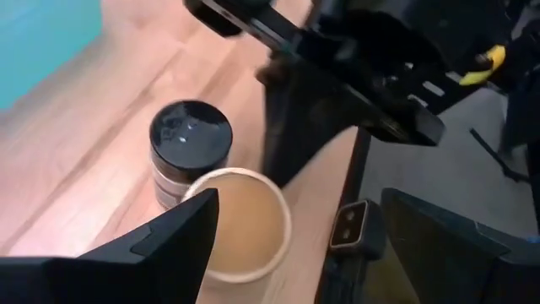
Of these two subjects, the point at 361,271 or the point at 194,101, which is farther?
the point at 361,271

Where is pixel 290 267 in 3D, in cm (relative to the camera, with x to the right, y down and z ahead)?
(1.7, 10.1, 24.6)

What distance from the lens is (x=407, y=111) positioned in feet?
0.565

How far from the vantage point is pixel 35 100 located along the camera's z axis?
23.5 cm

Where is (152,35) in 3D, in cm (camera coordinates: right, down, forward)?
(-13.5, -13.4, 30.6)

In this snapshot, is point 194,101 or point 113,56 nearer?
point 194,101

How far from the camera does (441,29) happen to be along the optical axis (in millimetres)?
116

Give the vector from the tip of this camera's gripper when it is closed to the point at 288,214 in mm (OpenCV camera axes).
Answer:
(-2, 13, 37)

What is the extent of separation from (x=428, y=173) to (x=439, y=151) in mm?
213

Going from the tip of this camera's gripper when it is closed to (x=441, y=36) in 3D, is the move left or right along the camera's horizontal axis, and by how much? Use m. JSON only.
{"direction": "right", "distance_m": 0.063}

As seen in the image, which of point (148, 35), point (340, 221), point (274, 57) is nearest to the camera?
point (274, 57)

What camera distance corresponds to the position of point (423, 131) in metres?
0.176

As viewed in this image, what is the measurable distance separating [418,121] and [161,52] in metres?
0.266

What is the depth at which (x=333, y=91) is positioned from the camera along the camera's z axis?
0.156 metres

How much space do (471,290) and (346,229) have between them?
0.630 feet

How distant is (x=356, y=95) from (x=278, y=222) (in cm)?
8.5

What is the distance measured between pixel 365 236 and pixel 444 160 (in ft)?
5.640

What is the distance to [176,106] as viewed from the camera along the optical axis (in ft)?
0.498

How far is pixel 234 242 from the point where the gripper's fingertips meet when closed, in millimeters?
45

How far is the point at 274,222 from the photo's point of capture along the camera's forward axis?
0.144 metres

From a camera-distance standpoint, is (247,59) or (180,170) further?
(247,59)

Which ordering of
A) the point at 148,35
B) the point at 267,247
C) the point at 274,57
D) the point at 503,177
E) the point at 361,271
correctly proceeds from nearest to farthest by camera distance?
1. the point at 267,247
2. the point at 274,57
3. the point at 361,271
4. the point at 148,35
5. the point at 503,177

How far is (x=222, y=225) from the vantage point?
13.7 cm

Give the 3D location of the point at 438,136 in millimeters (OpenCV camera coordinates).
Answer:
(111, -12, 181)

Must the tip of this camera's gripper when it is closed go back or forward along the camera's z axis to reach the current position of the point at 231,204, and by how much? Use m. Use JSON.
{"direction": "forward", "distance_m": 0.033}

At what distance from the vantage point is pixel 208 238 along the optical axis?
95mm

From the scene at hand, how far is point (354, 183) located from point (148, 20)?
0.303 m
